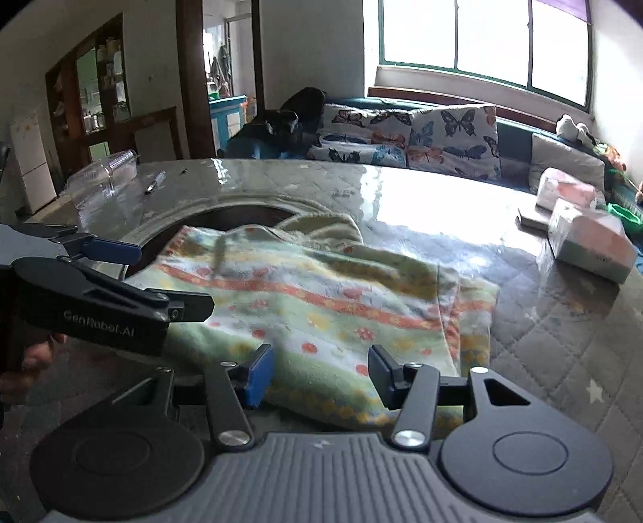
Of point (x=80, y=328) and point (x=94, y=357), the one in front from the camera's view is point (x=80, y=328).
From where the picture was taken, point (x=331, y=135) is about 1.74 metres away.
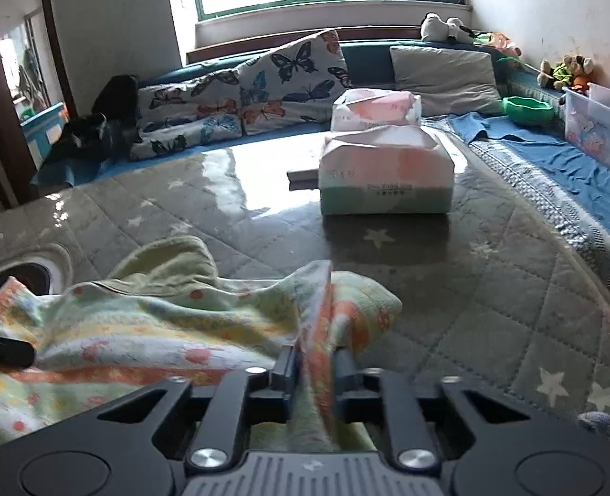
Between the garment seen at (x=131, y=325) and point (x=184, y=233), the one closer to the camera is the garment seen at (x=131, y=325).
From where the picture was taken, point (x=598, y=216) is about 0.78 metres away.
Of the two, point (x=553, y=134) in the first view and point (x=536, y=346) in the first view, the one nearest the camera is point (x=536, y=346) in the first view.
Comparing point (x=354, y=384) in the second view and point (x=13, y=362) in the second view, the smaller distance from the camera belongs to point (x=354, y=384) in the second view.
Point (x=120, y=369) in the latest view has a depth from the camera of 0.17 metres.
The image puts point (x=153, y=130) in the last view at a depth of 1.69 metres.
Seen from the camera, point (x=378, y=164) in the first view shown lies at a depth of 1.61 metres.
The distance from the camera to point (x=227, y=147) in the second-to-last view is 1.45 metres.
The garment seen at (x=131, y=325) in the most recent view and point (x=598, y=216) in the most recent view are 1.14 metres apart.
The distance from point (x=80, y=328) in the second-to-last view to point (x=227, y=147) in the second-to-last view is 1.59 metres.
